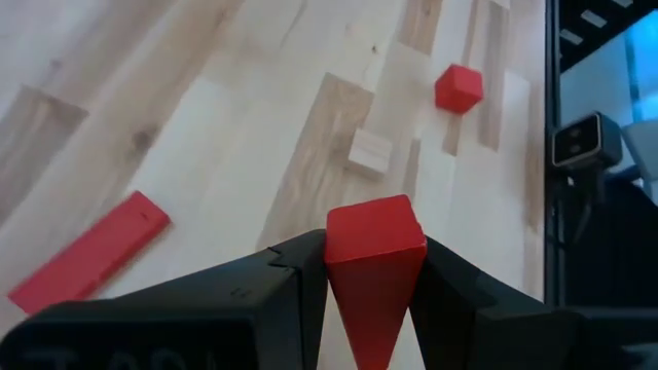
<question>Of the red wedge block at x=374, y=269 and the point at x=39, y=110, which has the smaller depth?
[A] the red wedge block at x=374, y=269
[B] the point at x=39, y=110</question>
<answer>[A]</answer>
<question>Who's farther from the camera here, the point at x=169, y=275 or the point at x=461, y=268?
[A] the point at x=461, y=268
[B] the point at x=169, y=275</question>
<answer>[B]</answer>
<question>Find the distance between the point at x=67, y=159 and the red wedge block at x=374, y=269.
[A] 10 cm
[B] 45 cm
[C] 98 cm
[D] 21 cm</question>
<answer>[D]</answer>
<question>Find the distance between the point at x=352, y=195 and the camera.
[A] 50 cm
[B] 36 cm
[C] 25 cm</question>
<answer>[C]</answer>
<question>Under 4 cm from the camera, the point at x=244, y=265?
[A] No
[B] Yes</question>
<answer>[A]</answer>
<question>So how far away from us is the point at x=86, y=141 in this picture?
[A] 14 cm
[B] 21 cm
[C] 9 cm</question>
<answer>[B]</answer>
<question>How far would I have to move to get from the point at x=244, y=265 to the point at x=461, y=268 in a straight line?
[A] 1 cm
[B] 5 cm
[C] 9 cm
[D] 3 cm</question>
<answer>[B]</answer>
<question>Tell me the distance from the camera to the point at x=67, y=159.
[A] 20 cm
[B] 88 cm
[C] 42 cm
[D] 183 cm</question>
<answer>[A]</answer>
